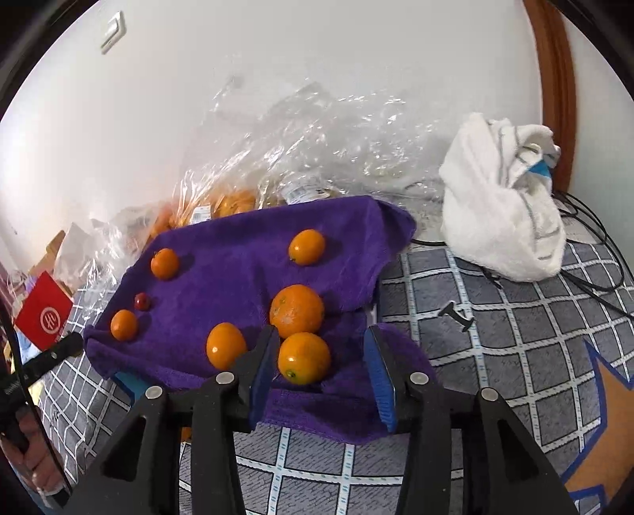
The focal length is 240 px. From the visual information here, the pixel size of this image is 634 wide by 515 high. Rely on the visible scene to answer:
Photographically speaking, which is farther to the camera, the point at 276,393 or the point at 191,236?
the point at 191,236

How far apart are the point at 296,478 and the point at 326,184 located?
29.4 cm

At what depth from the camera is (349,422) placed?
109 mm

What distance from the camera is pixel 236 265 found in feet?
0.870

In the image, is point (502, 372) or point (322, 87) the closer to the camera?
point (502, 372)

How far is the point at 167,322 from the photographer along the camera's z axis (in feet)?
0.740

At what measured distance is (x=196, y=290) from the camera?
25.2 cm

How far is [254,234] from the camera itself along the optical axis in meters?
0.284

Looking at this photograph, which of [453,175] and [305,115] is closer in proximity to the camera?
[453,175]

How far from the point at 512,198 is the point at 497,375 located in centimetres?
12.7

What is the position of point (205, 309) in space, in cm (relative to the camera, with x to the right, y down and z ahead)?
(-11.8, 4.0, 22.6)

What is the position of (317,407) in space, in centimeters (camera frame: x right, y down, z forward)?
(-0.2, 7.0, 11.2)

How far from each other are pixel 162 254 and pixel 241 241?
0.111m

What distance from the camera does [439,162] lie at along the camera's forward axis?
282mm

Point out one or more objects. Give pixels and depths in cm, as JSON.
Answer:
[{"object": "grey checked cover", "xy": [515, 317], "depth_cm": 14.2}, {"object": "small orange", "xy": [304, 357], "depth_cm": 13.8}]

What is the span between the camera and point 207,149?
0.343 m

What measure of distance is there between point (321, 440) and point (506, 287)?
7.32 inches

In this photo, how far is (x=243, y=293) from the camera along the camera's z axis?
23.0cm
